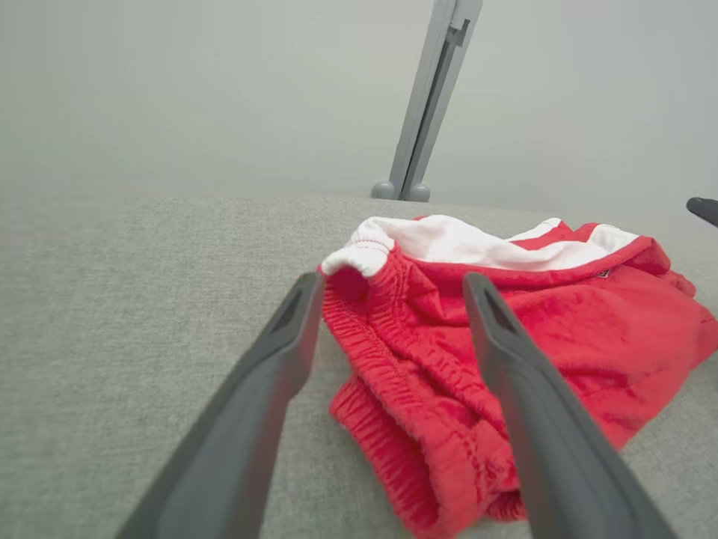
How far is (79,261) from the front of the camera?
211 mm

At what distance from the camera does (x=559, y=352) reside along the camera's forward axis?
174mm

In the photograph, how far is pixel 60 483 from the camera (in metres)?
0.130

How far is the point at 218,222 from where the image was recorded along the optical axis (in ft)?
0.868

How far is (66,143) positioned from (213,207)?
0.388 meters

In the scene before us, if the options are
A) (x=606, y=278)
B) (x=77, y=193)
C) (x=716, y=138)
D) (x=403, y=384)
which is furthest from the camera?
(x=716, y=138)

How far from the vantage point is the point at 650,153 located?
0.649 metres

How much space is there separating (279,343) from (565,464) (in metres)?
0.058

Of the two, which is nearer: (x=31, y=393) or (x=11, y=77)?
(x=31, y=393)

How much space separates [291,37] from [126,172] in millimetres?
305

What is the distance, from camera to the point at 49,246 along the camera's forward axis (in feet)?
0.711

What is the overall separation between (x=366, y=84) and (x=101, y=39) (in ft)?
1.051

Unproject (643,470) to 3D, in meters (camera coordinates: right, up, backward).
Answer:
(0.141, -0.101, -0.164)

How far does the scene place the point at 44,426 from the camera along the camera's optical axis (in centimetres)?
14.3

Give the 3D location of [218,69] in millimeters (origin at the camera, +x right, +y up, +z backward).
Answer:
(-179, 256, -479)

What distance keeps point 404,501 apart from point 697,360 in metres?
0.219

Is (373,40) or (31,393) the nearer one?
(31,393)

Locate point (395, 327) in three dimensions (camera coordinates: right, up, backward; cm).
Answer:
(1.7, -2.7, -17.0)

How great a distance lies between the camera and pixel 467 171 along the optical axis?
0.632 meters

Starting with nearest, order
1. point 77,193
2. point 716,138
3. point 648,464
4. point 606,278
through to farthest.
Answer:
1. point 648,464
2. point 606,278
3. point 77,193
4. point 716,138

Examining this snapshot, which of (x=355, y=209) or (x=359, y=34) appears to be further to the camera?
(x=359, y=34)

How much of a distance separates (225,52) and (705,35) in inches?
29.61

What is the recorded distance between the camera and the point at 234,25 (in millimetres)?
447
